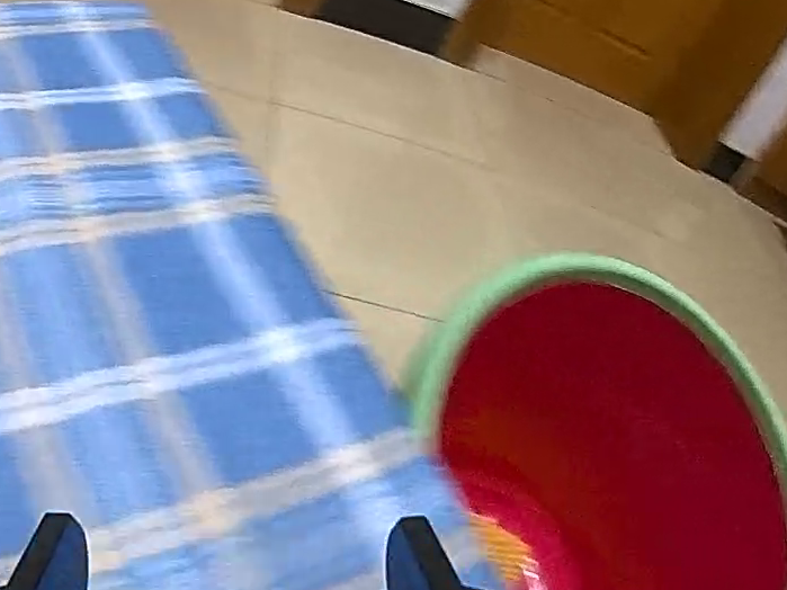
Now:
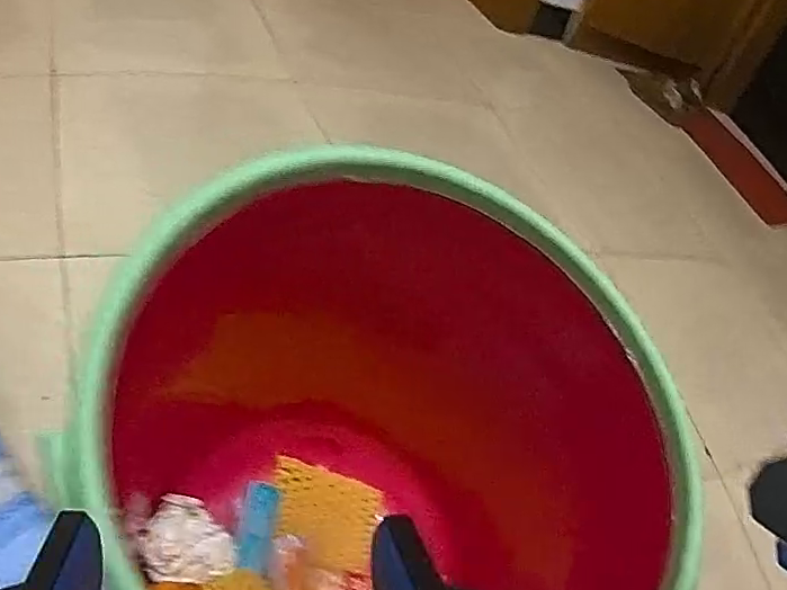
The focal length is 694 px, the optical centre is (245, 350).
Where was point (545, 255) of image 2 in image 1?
[736, 382]
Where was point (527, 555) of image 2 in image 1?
out of view
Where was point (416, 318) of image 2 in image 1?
[618, 408]
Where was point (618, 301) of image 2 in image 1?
[781, 430]
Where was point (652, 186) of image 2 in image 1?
[785, 345]
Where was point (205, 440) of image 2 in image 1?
hidden
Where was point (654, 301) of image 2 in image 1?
hidden
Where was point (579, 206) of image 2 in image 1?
hidden
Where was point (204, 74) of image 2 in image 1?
[409, 139]
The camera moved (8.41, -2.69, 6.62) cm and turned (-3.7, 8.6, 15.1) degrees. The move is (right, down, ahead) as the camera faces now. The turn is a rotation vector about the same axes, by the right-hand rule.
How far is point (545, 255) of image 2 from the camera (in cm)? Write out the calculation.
Same point in image 1: (736, 382)
Lens distortion: too large to triangulate
Depth by eye ≈ 28.6 cm
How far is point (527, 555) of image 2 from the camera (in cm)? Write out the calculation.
Same point in image 1: out of view, so can't triangulate
Depth by eye ≈ 33.8 cm
